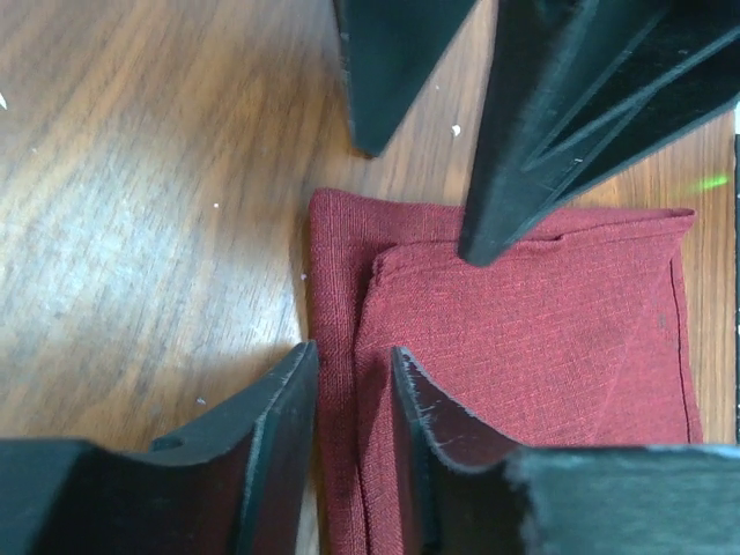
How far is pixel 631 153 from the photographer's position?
11.5 centimetres

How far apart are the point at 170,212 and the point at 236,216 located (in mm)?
20

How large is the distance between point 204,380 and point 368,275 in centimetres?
6.4

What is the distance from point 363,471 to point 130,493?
0.395 ft

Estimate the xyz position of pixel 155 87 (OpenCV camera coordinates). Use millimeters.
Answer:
(-70, -62, 142)

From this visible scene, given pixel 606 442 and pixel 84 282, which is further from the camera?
pixel 606 442

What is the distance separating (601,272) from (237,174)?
191mm

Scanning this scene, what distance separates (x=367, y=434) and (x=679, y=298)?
0.244m

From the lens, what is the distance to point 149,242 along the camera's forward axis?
0.135 metres

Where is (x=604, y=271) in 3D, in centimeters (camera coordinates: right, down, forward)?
(12.2, -0.5, 24.1)

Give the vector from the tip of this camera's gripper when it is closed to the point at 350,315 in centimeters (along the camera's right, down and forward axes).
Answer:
(-0.1, -1.3, 0.6)

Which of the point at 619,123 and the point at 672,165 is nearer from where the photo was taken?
the point at 619,123

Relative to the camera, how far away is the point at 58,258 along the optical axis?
122mm

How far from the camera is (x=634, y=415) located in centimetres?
24.9

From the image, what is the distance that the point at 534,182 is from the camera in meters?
0.113

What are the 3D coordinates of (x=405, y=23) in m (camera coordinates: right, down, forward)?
(0.009, -0.084, 0.146)

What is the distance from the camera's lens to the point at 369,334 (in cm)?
15.7

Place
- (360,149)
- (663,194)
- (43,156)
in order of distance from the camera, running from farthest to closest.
(663,194) → (360,149) → (43,156)

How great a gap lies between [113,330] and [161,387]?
0.070 ft

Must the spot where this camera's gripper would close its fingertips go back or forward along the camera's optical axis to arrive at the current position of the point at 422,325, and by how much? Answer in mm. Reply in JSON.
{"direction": "forward", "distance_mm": 27}

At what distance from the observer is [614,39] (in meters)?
0.090

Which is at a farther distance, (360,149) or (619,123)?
(360,149)

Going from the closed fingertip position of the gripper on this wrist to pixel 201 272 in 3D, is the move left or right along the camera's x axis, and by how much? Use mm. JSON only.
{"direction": "left", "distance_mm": 47}

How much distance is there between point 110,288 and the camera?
0.419 ft

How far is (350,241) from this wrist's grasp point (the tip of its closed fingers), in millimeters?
40

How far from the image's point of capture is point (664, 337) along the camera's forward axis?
27.5 cm

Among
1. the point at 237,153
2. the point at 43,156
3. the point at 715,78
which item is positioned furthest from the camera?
the point at 237,153
